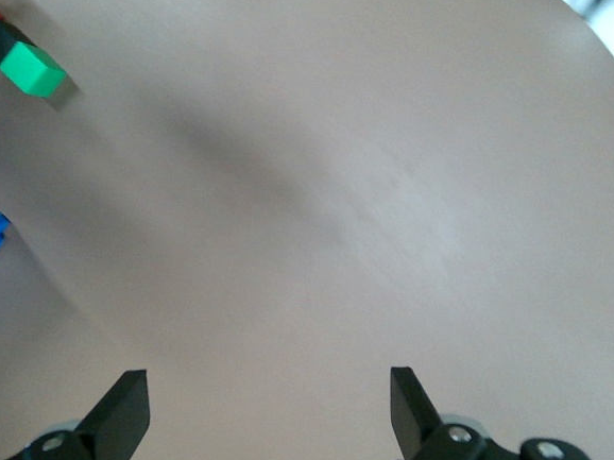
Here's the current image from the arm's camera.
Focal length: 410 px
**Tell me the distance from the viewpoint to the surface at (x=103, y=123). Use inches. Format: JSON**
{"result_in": 17.0}

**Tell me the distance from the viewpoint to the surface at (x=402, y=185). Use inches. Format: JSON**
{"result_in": 16.9}

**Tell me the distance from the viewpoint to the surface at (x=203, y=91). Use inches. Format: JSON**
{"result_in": 16.6}

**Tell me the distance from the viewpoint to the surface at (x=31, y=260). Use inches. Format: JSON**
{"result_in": 18.2}

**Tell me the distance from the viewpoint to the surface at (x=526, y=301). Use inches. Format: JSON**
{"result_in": 17.4}

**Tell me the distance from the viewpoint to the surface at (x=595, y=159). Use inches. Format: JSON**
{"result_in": 16.3}

